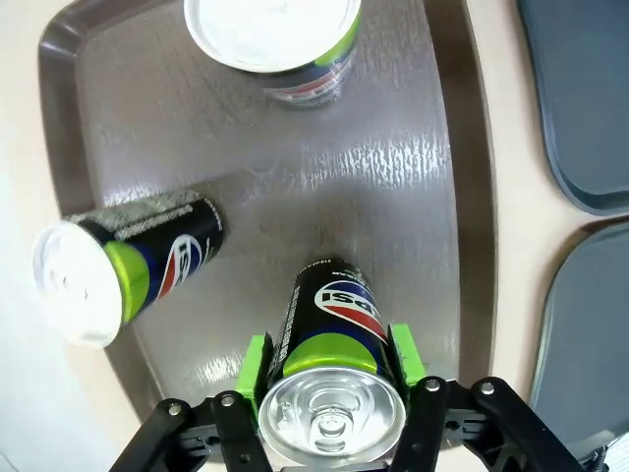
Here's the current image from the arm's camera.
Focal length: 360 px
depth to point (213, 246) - 21.0 centimetres
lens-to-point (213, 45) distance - 8.7 centimetres
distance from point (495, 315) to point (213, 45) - 21.8 centimetres
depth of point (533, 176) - 20.4 centimetres
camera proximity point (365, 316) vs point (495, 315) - point (365, 316)
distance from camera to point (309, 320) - 14.3 centimetres
